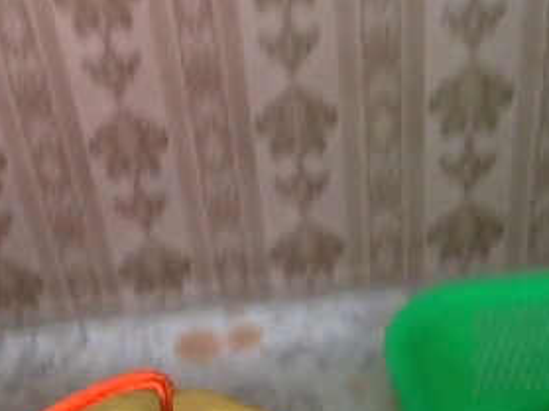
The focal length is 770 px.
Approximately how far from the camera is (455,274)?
75.2 centimetres

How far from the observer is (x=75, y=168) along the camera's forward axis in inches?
25.48

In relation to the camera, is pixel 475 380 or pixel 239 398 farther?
pixel 239 398

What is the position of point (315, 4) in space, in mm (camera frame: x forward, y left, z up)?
(587, -31, 153)

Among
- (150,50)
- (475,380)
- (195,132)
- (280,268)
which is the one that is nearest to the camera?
(475,380)

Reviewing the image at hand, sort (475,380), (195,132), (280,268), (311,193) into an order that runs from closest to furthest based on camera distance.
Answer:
(475,380) < (195,132) < (311,193) < (280,268)

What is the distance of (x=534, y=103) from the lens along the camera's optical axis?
65.6cm

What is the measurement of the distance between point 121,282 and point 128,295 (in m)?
0.02

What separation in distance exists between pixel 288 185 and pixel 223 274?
112 mm

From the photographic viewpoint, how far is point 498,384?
549 mm

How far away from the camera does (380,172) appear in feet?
2.23

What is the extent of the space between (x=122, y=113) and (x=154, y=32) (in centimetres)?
7.6

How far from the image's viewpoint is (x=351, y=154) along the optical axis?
0.67 m

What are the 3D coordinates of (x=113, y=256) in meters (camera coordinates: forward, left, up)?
(0.704, 0.149, -0.047)

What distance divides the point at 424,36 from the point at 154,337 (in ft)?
1.11

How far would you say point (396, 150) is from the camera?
668mm

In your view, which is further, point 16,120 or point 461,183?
point 461,183

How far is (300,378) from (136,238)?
189 millimetres

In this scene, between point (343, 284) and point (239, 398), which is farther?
point (343, 284)

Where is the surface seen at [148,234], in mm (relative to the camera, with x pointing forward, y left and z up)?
(694, 115, -27)

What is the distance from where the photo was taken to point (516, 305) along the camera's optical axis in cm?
54.6

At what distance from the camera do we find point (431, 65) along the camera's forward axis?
0.63 m

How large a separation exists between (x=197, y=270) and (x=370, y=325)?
0.16m
